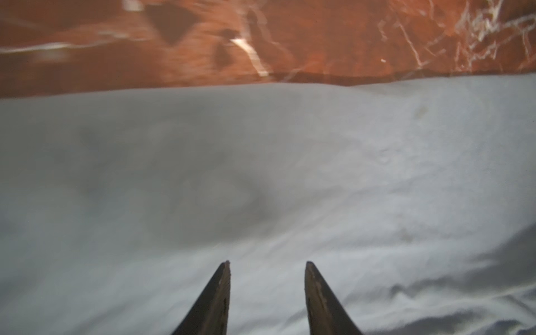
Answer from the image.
The grey cloth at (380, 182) - up or down from the tool axis in the wrist image? Up, in its own frame.
Range to the grey cloth? Around 139 millimetres.
How far does the grey cloth sit to either side of the jaws? 86 millimetres right, more or less.
